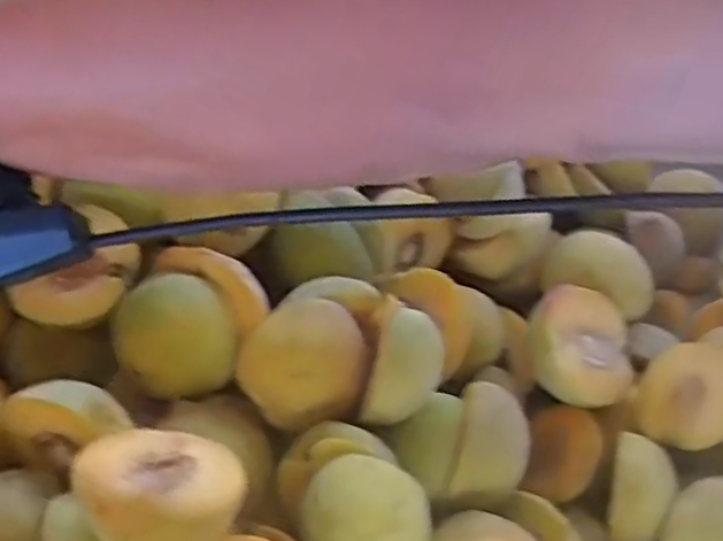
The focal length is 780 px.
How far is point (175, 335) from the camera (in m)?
0.332
